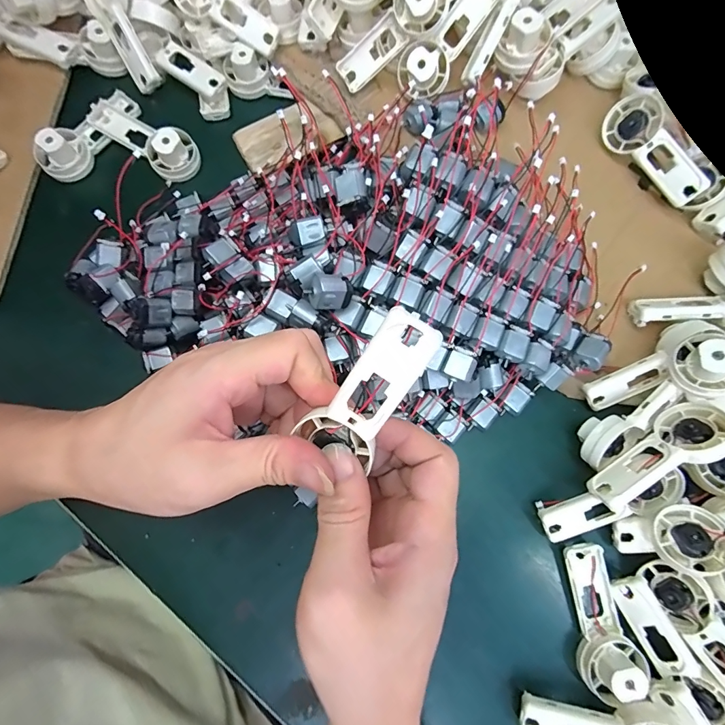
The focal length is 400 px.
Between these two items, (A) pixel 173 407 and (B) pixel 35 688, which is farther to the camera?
(B) pixel 35 688

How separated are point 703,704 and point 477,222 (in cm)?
32.2

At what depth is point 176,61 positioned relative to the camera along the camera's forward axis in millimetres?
351

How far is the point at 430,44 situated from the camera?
1.000 ft

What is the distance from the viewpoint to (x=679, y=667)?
238mm

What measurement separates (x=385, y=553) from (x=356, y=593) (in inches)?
0.85

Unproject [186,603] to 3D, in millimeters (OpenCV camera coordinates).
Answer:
(-121, 165, 271)

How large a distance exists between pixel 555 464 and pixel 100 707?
35.2 centimetres

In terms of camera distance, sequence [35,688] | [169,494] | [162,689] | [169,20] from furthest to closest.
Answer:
[169,20] > [162,689] > [35,688] > [169,494]

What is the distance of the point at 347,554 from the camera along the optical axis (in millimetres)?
158

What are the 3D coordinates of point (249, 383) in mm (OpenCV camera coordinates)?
(-48, 9, 169)

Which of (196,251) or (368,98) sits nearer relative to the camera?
(196,251)

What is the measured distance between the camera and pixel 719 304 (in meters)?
0.27

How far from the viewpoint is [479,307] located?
25.3cm

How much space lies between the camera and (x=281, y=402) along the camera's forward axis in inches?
8.06

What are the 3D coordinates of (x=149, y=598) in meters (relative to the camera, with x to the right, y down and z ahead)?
(-0.195, 0.217, 0.364)

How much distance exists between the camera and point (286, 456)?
0.17m

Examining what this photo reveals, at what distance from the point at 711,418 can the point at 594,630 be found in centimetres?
15.9

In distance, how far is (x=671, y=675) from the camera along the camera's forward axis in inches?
9.42

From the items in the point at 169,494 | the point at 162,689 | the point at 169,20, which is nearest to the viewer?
the point at 169,494

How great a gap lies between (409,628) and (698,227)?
0.36 metres

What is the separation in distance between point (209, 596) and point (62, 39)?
467 millimetres
